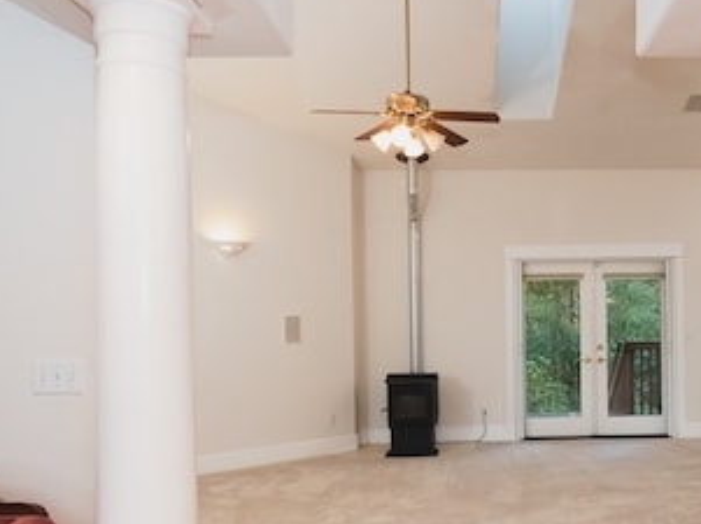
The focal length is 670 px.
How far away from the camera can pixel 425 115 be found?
3.98m

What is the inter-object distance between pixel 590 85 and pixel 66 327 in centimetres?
475

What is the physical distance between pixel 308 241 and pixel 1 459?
14.5 ft

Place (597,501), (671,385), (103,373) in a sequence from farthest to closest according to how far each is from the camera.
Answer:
(671,385) → (597,501) → (103,373)

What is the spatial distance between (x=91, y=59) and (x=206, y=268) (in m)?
3.80

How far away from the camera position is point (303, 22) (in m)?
5.37

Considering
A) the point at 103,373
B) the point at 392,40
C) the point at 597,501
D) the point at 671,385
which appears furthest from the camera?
the point at 671,385

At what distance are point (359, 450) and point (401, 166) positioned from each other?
3.00 m

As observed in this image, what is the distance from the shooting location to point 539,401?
7089 millimetres

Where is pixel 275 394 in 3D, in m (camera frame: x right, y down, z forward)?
(-0.62, 1.25, 6.51)

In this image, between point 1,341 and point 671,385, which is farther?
point 671,385

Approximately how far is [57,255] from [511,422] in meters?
5.50

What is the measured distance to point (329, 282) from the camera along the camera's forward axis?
271 inches

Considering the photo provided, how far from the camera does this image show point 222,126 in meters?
6.36

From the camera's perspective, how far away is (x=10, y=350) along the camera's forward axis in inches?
99.5

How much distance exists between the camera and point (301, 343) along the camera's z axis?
6679 mm

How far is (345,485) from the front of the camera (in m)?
5.49

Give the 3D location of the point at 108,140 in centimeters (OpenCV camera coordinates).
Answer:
(-63, -32, 207)

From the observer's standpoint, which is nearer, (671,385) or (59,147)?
(59,147)

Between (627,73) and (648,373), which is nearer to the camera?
(627,73)

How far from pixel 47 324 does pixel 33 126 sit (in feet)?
2.16

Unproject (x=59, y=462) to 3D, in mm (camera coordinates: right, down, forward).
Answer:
(-920, 673, 2466)

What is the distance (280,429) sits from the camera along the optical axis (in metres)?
6.50
